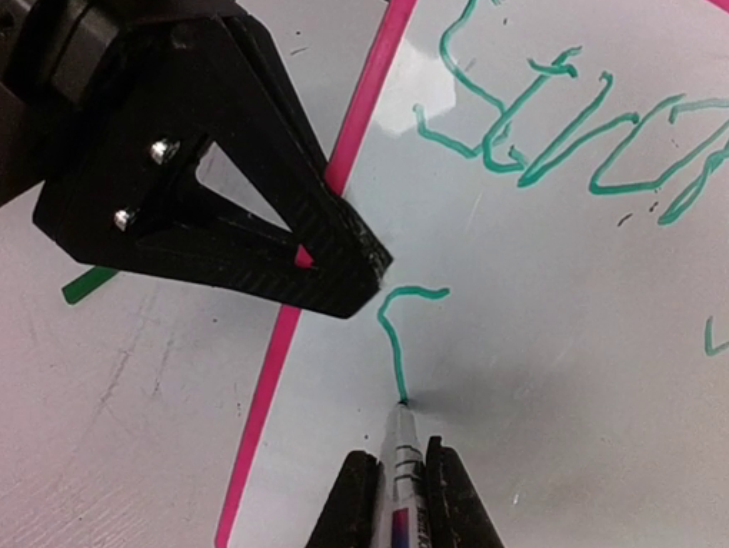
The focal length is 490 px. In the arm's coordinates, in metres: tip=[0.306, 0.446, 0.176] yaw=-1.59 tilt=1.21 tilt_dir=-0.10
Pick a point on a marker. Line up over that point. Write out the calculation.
Marker: pixel (400, 542)
Going straight down, the gripper lands at: (409, 470)
Offset right in the image ≈ -0.008 m
Offset up in the image ≈ -0.018 m
Image right, in the arm's axes = (cos(yaw), sin(yaw)) = (cos(-1.59), sin(-1.59)) = (-0.019, -1.000)
Image up, in the arm's axes = (-sin(yaw), cos(yaw)) = (1.000, -0.019)
Move = offset right * image right + offset up * image up = -0.008 * (-0.019, -1.000) + (-0.018) * (1.000, -0.019) = (-0.018, 0.008) m
Target = tip + move = (0.306, 0.446) + (-0.018, 0.008) = (0.288, 0.454) m
Distance to move = sqrt((-0.018)^2 + 0.008^2) = 0.01970 m
Lined up before moving (within 0.02 m)? 0.01970 < 0.02, so yes
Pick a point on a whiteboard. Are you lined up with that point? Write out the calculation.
Whiteboard: pixel (603, 163)
Going straight down, the gripper lands at: (409, 470)
Offset right in the image ≈ 0.040 m
Offset up in the image ≈ 0.060 m
Image right, in the arm's axes = (cos(yaw), sin(yaw)) = (cos(-1.59), sin(-1.59)) = (-0.019, -1.000)
Image up, in the arm's axes = (-sin(yaw), cos(yaw)) = (1.000, -0.019)
Move = offset right * image right + offset up * image up = 0.040 * (-0.019, -1.000) + 0.060 * (1.000, -0.019) = (0.059, -0.041) m
Target = tip + move = (0.306, 0.446) + (0.059, -0.041) = (0.365, 0.405) m
Distance to move = sqrt(0.059^2 + (-0.041)^2) = 0.072 m
Lined up (within 0.02 m)? 0.072 >= 0.02, so no
